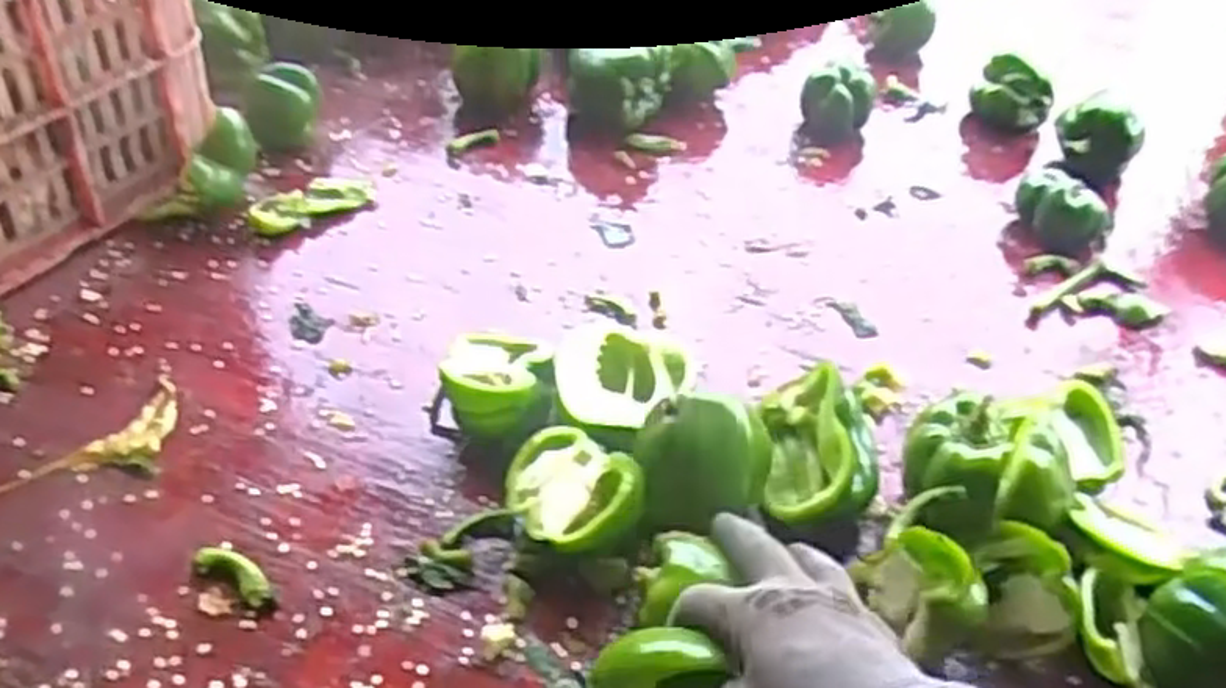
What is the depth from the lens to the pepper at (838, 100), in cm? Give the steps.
Edges: (838, 61), (838, 139)
Real size parallel to the image plane ≈ 6.4 cm
Size in pixels = 139 − 61 = 78 px
Focal length ≈ 1060 px
Depth = focal length × real size ÷ size in pixels = 1060 × 6.4 ÷ 78 = 87.0 cm
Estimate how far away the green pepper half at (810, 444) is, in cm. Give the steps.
Edges: (818, 362), (817, 523)
Real size parallel to the image plane ≈ 8.7 cm
Size in pixels = √((818 − 817)² + (523 − 362)²) = 161 px
Depth = focal length × real size ÷ size in pixels = 1060 × 8.7 ÷ 161 = 57.3 cm
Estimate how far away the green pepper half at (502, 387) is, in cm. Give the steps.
Edges: (440, 386), (553, 386)
Real size parallel to the image plane ≈ 6.4 cm
Size in pixels = 553 − 440 = 113 px
Depth = focal length × real size ÷ size in pixels = 1060 × 6.4 ÷ 113 = 60.0 cm
